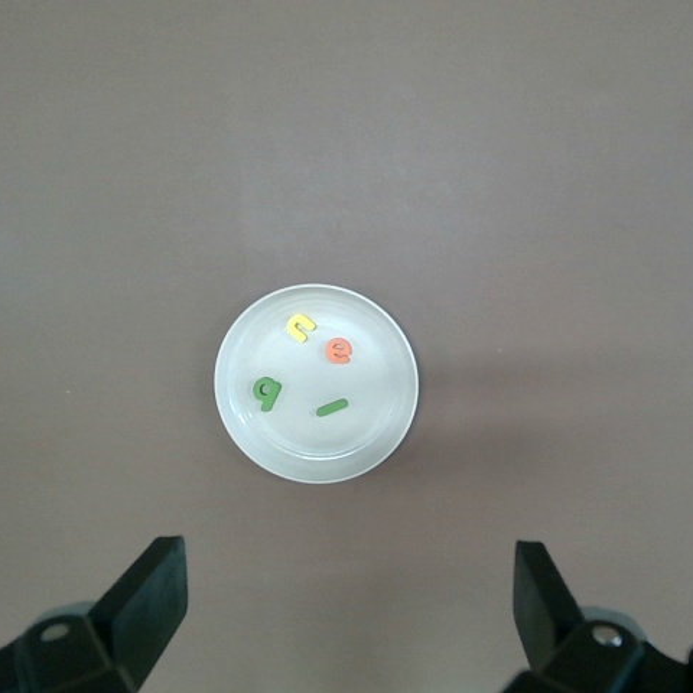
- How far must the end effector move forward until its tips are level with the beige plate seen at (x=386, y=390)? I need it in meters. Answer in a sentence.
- It's 0.395 metres.
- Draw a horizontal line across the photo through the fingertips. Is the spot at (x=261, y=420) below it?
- No.
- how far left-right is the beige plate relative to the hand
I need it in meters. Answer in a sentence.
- It's 0.009 metres right.
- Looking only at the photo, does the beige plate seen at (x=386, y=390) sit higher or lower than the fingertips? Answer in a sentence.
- In the photo, the beige plate seen at (x=386, y=390) appears higher than the fingertips.
